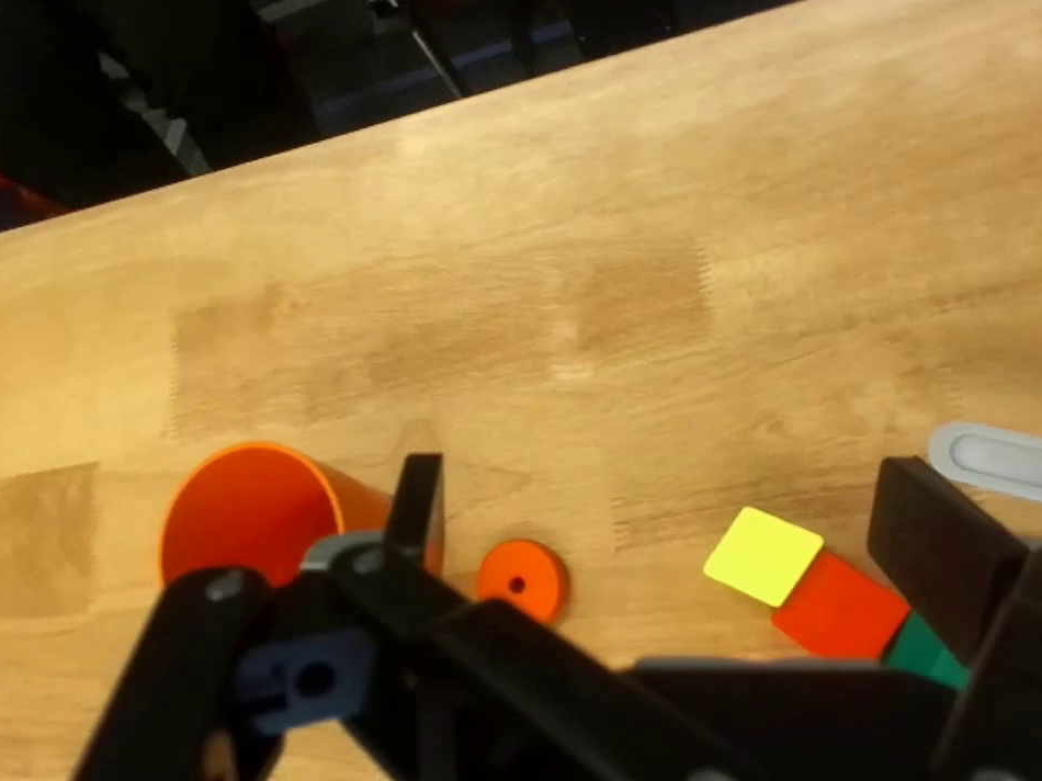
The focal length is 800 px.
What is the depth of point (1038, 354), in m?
0.294
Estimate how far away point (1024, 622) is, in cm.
9.5
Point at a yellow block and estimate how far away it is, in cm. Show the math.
Location: (763, 557)
Edge pixels: (745, 593), (781, 518)
Size in pixels = sqrt((781 - 745)**2 + (593 - 518)**2) = 83 px
Physical size ~ 2.9 cm
Distance from the camera = focal length * physical size / size in pixels = 800 * 2.9 / 83 = 28.0 cm
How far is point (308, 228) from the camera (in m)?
0.404
